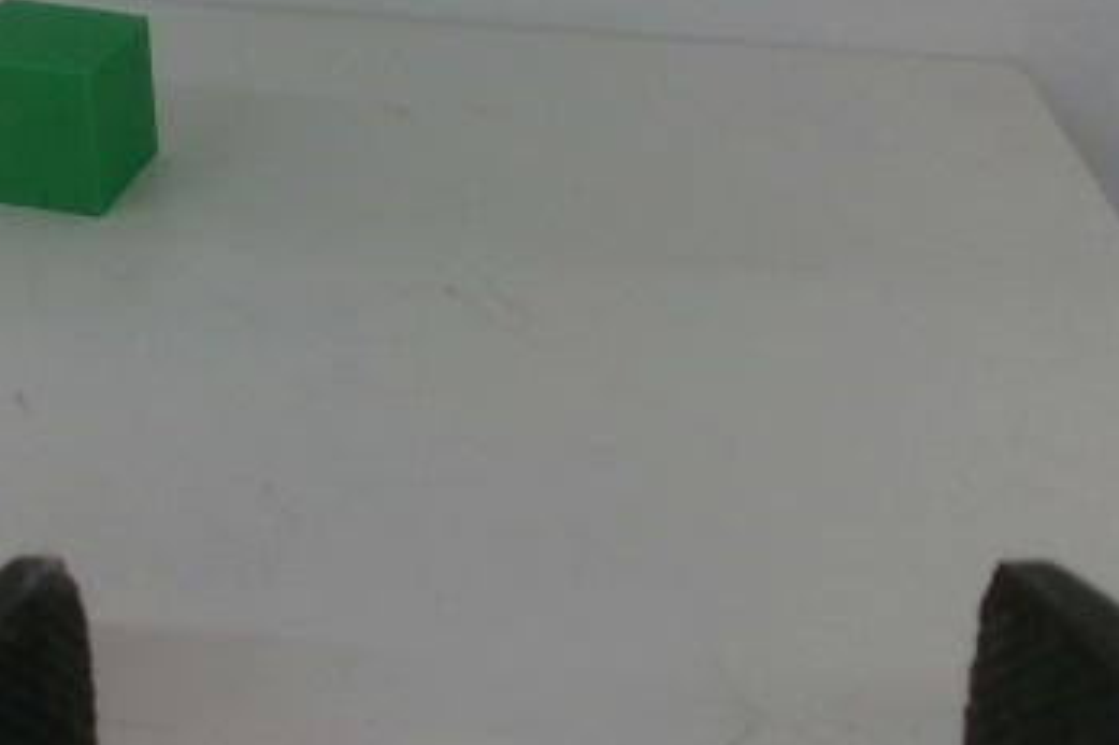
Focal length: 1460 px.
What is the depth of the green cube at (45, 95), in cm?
50.1
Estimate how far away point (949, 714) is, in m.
0.323
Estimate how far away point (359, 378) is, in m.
0.418
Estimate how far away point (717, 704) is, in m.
0.321
